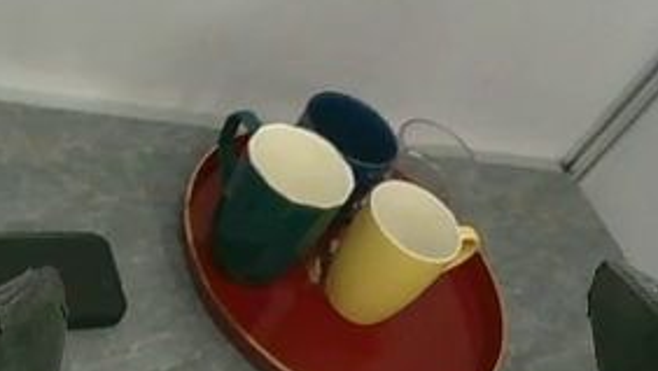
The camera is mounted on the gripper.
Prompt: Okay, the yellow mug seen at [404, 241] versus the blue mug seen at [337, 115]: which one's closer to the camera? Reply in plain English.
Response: In this photo, of the yellow mug seen at [404, 241] and the blue mug seen at [337, 115], the one closer to the camera is the yellow mug.

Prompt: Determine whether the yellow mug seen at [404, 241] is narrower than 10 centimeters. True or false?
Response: True

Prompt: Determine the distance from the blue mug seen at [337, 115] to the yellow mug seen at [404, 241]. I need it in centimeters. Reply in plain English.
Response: A straight line from the blue mug seen at [337, 115] to the yellow mug seen at [404, 241] would be 16 centimeters long.

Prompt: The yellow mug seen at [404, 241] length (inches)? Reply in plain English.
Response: Physically, the yellow mug seen at [404, 241] is about 5 inches in length.

